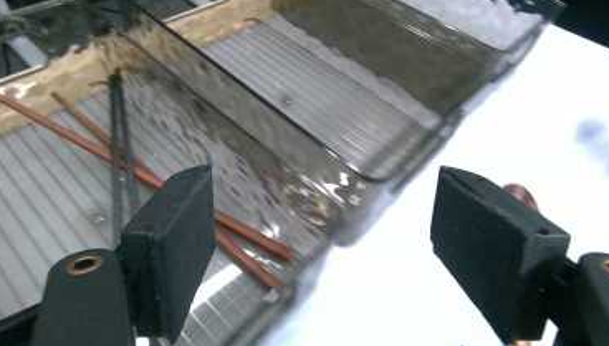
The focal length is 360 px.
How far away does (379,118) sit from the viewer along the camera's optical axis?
0.326 meters

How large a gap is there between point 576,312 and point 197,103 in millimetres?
198

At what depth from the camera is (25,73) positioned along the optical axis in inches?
10.19

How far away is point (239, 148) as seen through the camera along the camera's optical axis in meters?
0.207

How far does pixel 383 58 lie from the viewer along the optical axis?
332 mm

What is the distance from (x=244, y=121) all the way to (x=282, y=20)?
0.658 ft

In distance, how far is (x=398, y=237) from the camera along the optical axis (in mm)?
255

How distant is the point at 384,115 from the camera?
12.99 inches

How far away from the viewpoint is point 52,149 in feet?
0.846

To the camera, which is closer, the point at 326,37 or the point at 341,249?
the point at 341,249

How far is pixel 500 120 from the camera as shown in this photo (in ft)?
1.143

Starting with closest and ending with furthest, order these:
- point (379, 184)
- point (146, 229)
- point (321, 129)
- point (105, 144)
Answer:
point (146, 229)
point (379, 184)
point (105, 144)
point (321, 129)

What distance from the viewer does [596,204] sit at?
0.983 feet

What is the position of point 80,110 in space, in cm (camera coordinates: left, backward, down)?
(18.3, -28.5, -5.1)

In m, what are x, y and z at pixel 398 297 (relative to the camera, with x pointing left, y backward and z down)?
(-0.059, -0.229, 0.078)

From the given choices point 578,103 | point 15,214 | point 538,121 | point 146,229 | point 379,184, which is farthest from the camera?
point 578,103

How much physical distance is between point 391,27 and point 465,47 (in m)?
0.064

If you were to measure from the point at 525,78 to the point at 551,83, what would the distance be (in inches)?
1.17

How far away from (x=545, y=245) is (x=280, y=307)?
5.54 inches

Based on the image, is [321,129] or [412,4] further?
[412,4]

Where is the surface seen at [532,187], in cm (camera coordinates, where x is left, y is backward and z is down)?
(-18.8, -30.1, 1.2)

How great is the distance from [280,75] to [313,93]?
1.55 inches

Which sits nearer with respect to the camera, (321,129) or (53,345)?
(53,345)
